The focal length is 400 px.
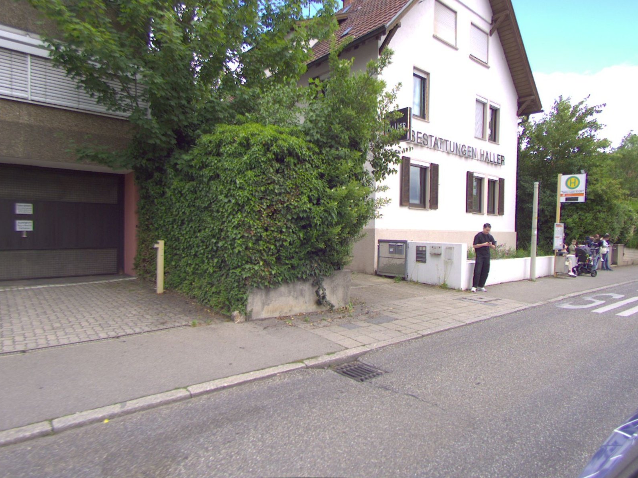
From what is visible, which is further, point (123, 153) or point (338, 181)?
point (123, 153)

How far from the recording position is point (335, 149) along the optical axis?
6681 mm

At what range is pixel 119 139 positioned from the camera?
9.57 m

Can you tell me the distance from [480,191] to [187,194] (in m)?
12.9

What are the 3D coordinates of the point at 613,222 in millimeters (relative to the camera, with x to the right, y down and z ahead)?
(13167, -697, 18047)

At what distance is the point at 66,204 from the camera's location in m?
10.0

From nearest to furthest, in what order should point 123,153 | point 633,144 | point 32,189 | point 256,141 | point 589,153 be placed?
point 256,141
point 123,153
point 32,189
point 589,153
point 633,144

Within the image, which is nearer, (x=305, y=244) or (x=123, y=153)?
(x=305, y=244)

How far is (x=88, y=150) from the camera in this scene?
27.1 feet

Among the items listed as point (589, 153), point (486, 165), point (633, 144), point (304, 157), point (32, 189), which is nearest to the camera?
point (304, 157)

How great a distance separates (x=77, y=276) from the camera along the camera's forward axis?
9.96 m

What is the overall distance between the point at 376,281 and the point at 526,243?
1286 cm

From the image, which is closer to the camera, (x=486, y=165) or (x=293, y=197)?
(x=293, y=197)

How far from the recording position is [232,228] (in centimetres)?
621

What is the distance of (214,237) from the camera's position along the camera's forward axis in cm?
676

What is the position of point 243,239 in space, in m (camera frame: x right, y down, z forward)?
(-1.17, 0.00, 6.09)

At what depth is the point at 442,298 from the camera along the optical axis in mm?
8981

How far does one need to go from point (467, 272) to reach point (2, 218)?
1158 cm

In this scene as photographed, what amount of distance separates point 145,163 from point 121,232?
284 centimetres

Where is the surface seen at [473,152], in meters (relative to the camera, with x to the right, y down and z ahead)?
(6.25, -3.36, 16.16)

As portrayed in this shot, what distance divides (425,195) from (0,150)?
12425mm

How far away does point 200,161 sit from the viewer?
7545mm

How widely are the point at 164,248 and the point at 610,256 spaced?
733 inches
